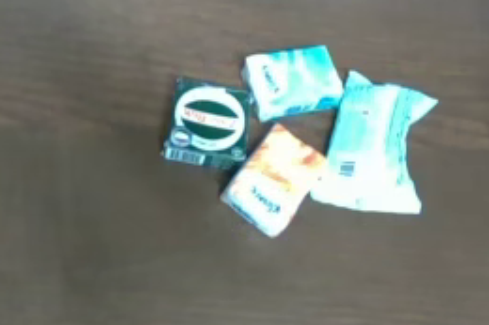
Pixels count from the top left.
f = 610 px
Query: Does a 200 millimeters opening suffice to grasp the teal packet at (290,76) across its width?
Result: yes
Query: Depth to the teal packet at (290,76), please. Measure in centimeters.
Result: 49.6 centimeters
